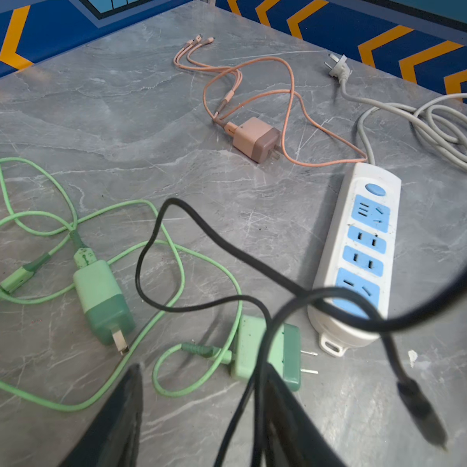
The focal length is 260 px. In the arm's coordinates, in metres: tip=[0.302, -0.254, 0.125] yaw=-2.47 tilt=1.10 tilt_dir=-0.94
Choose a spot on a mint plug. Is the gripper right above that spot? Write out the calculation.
Mint plug: pixel (247, 343)
Spot straight below the gripper: (191, 404)
Error right in the image ~ 0.038 m
Error up in the image ~ 0.032 m
Image right, in the arm's axes = (cos(yaw), sin(yaw)) = (cos(-2.47), sin(-2.47)) = (-0.783, -0.622)
Image up, in the arm's axes = (-sin(yaw), cos(yaw)) = (0.622, -0.783)
Move = error right * image right + error up * image up = 0.038 * (-0.783, -0.622) + 0.032 * (0.622, -0.783) = (-0.010, -0.049) m
Target = tip + move = (0.302, -0.254) + (-0.010, -0.049) = (0.292, -0.303) m
Distance to move = sqrt((-0.010)**2 + (-0.049)**2) = 0.050 m
Lined up (within 0.02 m)? 0.050 >= 0.02, so no
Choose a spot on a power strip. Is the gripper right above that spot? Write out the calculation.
Power strip: pixel (359, 258)
Spot straight below the gripper: (191, 404)
Error right in the image ~ 0.142 m
Error up in the image ~ 0.098 m
Image right, in the arm's axes = (cos(yaw), sin(yaw)) = (cos(-2.47), sin(-2.47)) = (-0.783, -0.622)
Image up, in the arm's axes = (-sin(yaw), cos(yaw)) = (0.622, -0.783)
Move = error right * image right + error up * image up = 0.142 * (-0.783, -0.622) + 0.098 * (0.622, -0.783) = (-0.050, -0.165) m
Target = tip + move = (0.302, -0.254) + (-0.050, -0.165) = (0.252, -0.419) m
Distance to move = sqrt((-0.050)**2 + (-0.165)**2) = 0.172 m
Lined up (within 0.02 m)? 0.172 >= 0.02, so no
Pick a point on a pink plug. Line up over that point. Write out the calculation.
Pink plug: pixel (253, 140)
Spot straight below the gripper: (191, 404)
Error right in the image ~ 0.067 m
Error up in the image ~ 0.246 m
Image right, in the arm's axes = (cos(yaw), sin(yaw)) = (cos(-2.47), sin(-2.47)) = (-0.783, -0.622)
Image up, in the arm's axes = (-sin(yaw), cos(yaw)) = (0.622, -0.783)
Move = error right * image right + error up * image up = 0.067 * (-0.783, -0.622) + 0.246 * (0.622, -0.783) = (0.101, -0.234) m
Target = tip + move = (0.302, -0.254) + (0.101, -0.234) = (0.403, -0.488) m
Distance to move = sqrt(0.101**2 + (-0.234)**2) = 0.255 m
Lined up before moving (within 0.02 m)? 0.255 >= 0.02, so no
